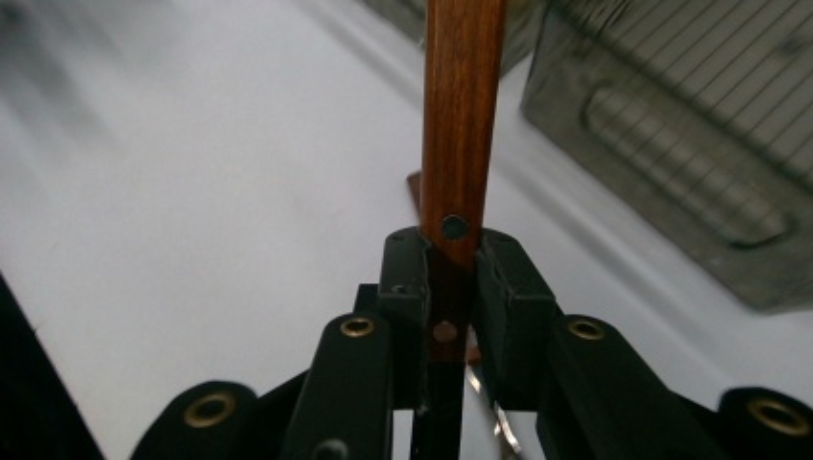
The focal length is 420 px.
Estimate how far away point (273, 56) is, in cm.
26.0
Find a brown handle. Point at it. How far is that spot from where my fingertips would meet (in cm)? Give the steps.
Where the fingertips would meet: pixel (438, 262), depth ~ 11.2 cm
Brown handle: pixel (464, 22), depth ~ 7.4 cm
Ahead = object depth - fingertip depth = 7.4 - 11.2 = -3.8 cm
Right of the fingertips ~ 0.2 cm
Down from the fingertips ~ -4.6 cm
Distance = sqrt(ahead**2 + right**2 + down**2) = sqrt((-3.8)**2 + 0.2**2 + (-4.6)**2) = 6.0 cm
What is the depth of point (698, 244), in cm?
17.6
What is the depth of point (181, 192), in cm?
23.9
